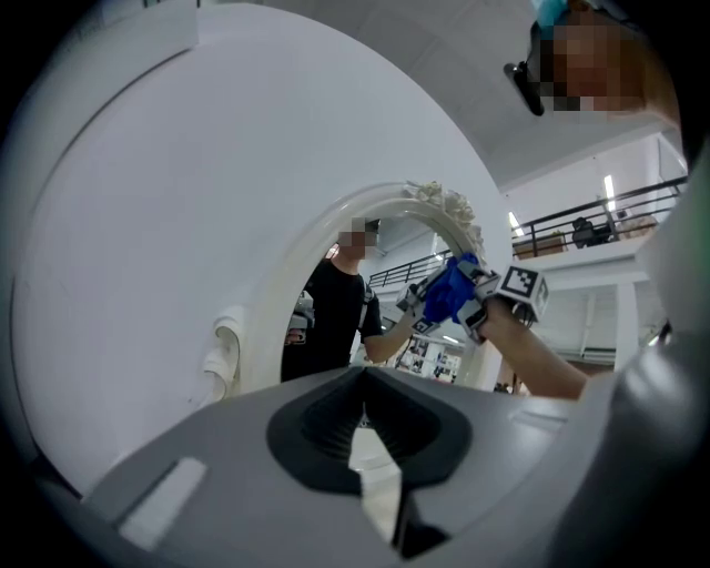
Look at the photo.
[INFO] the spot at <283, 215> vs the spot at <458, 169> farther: the spot at <458, 169>
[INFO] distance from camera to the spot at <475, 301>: 28 centimetres
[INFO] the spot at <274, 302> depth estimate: 20 centimetres
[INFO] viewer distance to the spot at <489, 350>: 38 centimetres
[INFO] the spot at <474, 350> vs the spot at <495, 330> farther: the spot at <474, 350>
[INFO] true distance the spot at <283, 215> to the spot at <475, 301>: 36 centimetres
